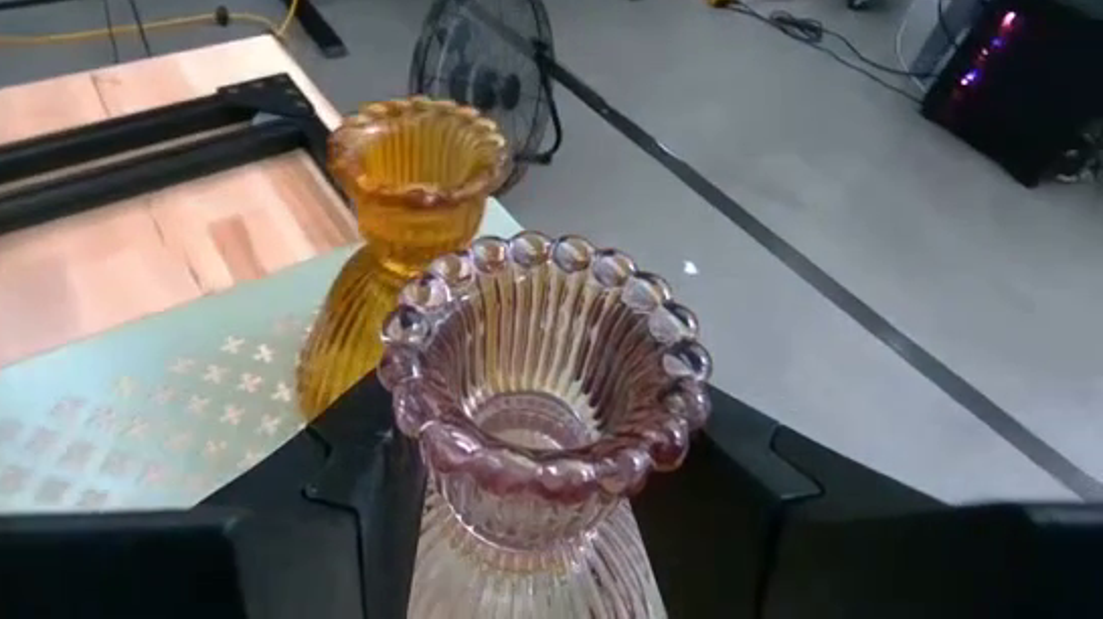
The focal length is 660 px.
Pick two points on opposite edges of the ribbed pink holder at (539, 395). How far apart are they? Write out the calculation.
True span: about 3.5 cm
Edges: (397, 425), (703, 425)
Apparent span = 703 - 397 = 306 px
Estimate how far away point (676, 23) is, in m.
2.626
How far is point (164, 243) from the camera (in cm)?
43.7
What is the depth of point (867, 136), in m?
2.158
